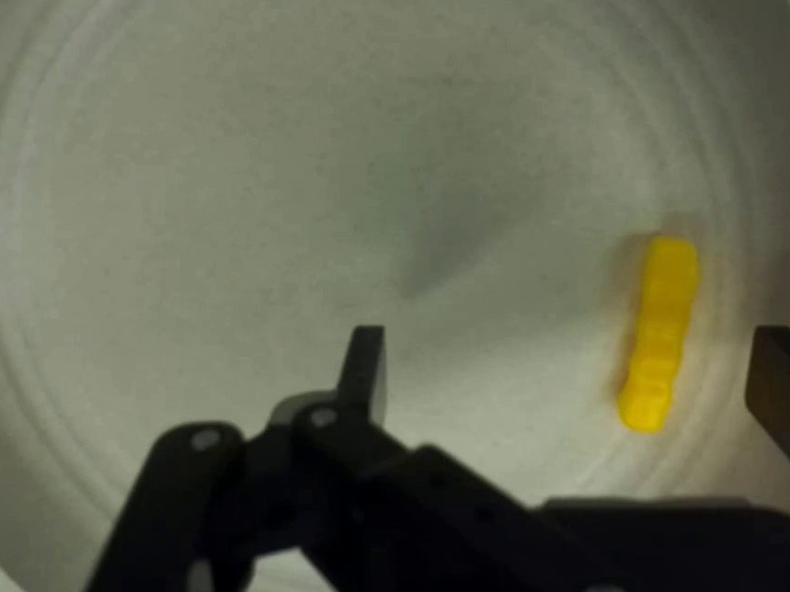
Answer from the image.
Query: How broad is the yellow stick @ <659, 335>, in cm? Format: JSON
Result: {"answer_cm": 1.2}
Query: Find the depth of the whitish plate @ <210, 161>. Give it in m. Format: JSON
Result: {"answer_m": 0.190}
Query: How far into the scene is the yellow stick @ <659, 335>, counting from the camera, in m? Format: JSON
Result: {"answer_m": 0.178}
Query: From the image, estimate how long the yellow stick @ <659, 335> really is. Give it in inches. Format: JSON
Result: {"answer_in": 2.1}
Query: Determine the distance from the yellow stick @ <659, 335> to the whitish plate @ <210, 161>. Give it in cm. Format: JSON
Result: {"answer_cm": 13.2}
